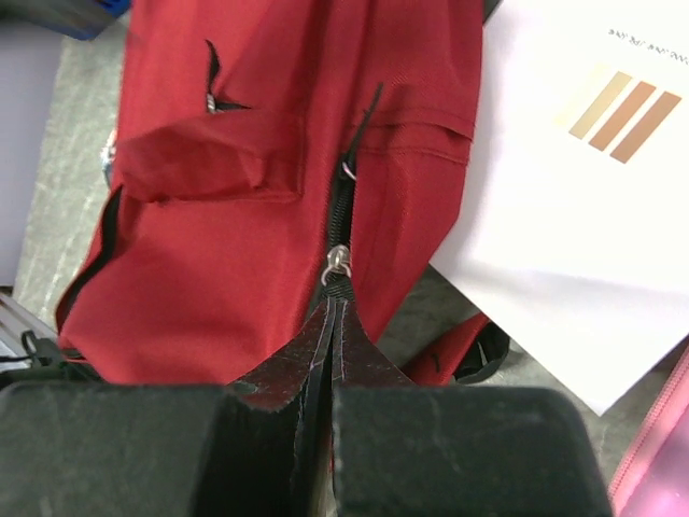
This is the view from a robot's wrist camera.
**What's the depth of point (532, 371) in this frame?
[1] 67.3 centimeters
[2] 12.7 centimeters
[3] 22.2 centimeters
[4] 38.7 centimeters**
[3]

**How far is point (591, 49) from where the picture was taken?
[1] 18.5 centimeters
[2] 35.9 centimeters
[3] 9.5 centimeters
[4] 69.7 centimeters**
[1]

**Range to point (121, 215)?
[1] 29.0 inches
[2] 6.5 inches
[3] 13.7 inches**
[3]

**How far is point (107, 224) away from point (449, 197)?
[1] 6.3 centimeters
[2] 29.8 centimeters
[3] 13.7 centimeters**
[2]

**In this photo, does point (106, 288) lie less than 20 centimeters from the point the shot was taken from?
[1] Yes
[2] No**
[2]

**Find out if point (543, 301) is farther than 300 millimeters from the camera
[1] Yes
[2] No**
[2]

